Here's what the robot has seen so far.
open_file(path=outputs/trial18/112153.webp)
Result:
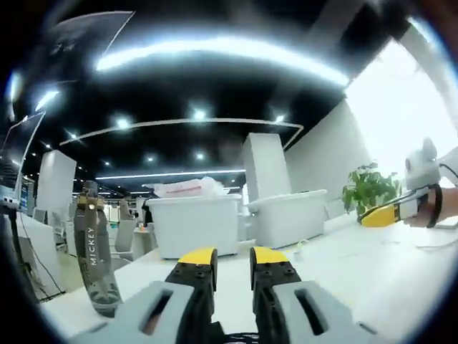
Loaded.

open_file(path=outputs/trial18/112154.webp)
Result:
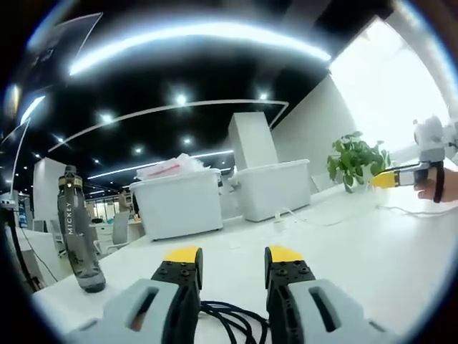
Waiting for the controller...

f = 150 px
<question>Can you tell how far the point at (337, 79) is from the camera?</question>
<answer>About 1.89 meters.</answer>
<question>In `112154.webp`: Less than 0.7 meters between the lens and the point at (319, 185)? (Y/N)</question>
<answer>N.</answer>
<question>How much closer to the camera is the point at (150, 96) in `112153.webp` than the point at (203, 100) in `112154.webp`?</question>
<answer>0.67 meters.</answer>
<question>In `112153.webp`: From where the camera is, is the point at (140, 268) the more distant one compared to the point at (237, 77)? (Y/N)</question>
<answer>N.</answer>
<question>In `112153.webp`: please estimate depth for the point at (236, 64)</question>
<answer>About 1.84 meters.</answer>
